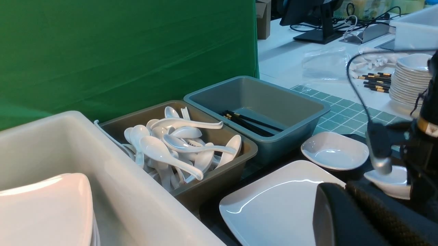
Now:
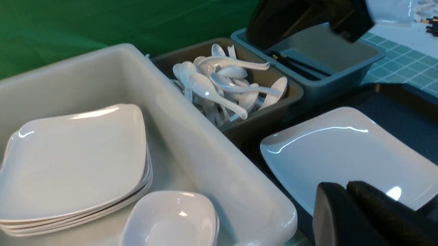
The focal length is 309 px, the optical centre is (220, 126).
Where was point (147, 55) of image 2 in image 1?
[95, 121]
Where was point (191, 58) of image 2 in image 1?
[143, 122]
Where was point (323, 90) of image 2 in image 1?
[277, 145]
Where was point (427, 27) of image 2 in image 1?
[364, 82]
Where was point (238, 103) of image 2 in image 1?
[193, 163]
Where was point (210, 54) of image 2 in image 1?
[163, 117]
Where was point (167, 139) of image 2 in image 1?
[117, 209]
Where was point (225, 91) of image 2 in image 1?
[179, 152]
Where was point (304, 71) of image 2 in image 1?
[258, 128]
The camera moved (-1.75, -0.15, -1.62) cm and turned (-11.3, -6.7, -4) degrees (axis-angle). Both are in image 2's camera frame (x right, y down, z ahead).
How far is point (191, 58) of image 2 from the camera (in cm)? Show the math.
Match in image 1: (143, 122)
Lens distortion: small
Without the rotation = (143, 122) rotated by (11.3, 6.7, 4) degrees = (182, 57)
Parallax in x = 182 - 191 = -9 px, too small to triangulate
Depth: about 73.5 cm
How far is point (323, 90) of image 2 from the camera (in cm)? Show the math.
Match in image 1: (277, 145)
Lens distortion: small
Without the rotation = (277, 145) rotated by (11.3, 6.7, 4) degrees = (317, 89)
Parallax in x = 317 - 323 = -6 px, too small to triangulate
Depth: about 63.0 cm
